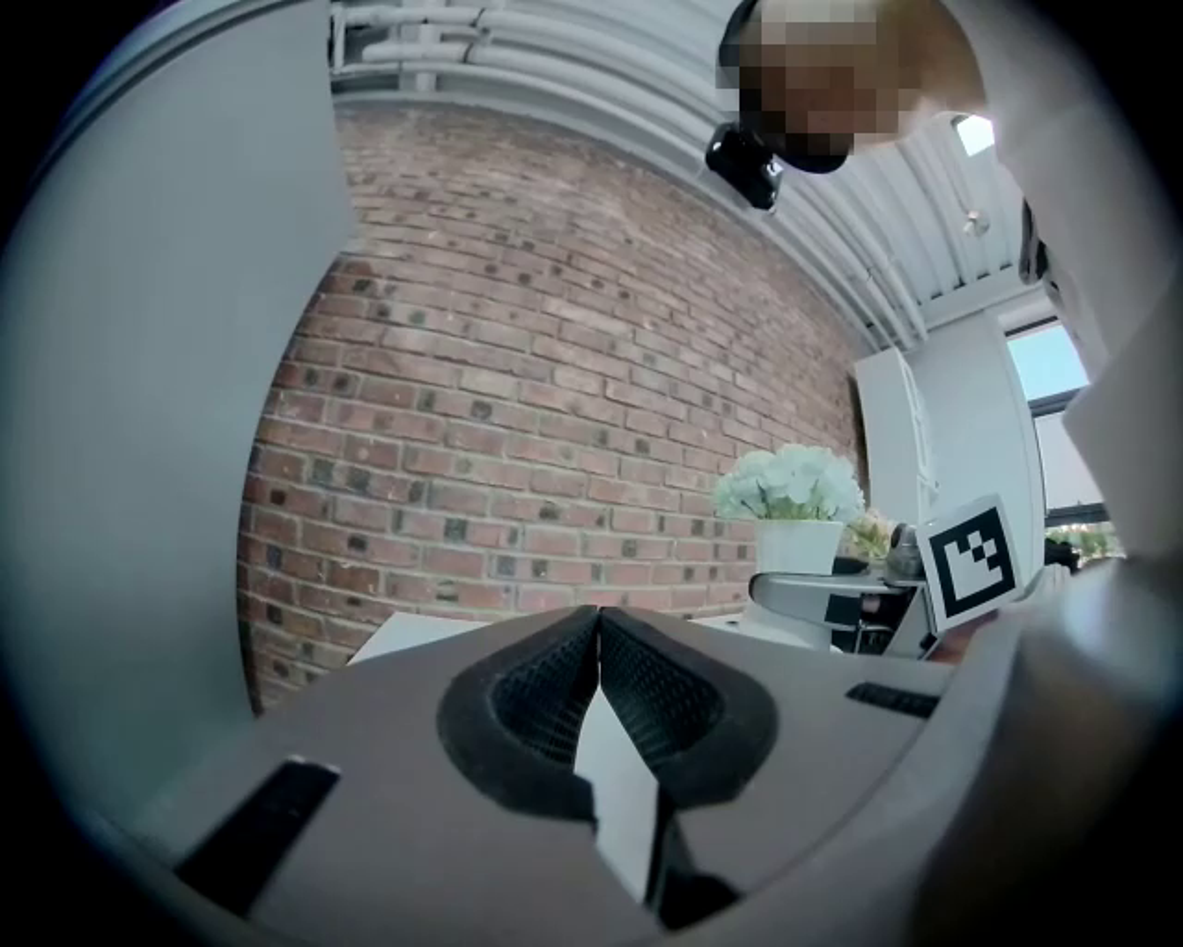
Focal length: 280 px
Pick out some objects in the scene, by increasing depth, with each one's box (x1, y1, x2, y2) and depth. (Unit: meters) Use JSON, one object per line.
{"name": "white flower bouquet", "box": [713, 444, 865, 523], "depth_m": 0.183}
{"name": "white flower pot", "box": [756, 520, 845, 575], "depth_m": 0.187}

